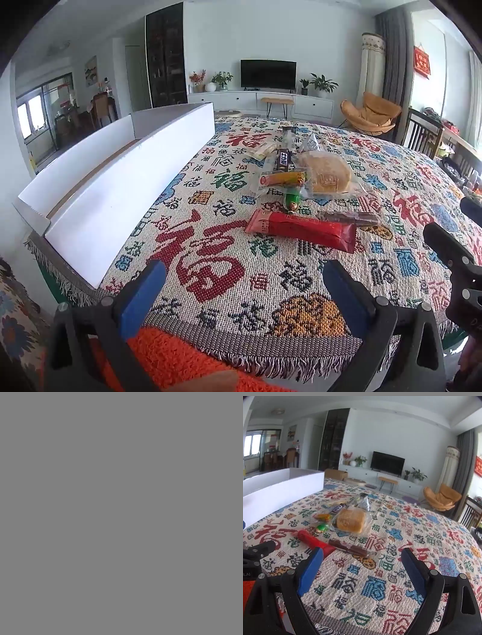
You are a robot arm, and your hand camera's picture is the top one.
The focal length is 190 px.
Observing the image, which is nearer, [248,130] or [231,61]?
[248,130]

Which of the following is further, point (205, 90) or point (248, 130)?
point (205, 90)

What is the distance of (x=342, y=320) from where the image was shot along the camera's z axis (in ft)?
0.462

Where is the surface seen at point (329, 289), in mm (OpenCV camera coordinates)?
(52, 49, 96)

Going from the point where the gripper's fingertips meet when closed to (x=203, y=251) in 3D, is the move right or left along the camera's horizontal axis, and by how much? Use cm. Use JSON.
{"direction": "left", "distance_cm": 4.7}

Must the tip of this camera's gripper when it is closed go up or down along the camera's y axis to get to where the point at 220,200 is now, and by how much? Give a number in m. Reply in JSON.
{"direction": "up", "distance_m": 0.045}

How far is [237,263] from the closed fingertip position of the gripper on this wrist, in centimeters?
7.5

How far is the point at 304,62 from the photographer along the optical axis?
2.094 meters

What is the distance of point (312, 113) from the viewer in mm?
2460

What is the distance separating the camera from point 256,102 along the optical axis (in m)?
2.544

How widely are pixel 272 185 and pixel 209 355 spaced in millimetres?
227

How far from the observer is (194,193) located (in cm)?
29.8

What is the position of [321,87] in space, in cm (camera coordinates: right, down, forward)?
(119.0, -183.5, 221.0)

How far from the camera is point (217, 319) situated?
0.495 ft

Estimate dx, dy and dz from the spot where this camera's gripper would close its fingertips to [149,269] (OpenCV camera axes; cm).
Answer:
(-5.4, 0.0, -3.9)

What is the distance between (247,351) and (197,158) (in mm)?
377

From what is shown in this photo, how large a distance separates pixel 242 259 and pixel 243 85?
3.079 m

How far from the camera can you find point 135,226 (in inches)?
9.34

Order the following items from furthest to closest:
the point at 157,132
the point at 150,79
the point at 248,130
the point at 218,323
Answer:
1. the point at 150,79
2. the point at 248,130
3. the point at 157,132
4. the point at 218,323

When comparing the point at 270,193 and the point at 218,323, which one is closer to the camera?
the point at 218,323

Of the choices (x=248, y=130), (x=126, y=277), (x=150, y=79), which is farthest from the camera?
(x=150, y=79)

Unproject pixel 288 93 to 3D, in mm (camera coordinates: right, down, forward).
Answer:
(708, -1803, 2464)

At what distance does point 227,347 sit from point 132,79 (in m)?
4.701

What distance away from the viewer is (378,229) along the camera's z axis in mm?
229

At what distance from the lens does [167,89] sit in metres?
2.623

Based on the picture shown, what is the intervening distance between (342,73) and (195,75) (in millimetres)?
2413

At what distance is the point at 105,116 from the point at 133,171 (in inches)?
167.41
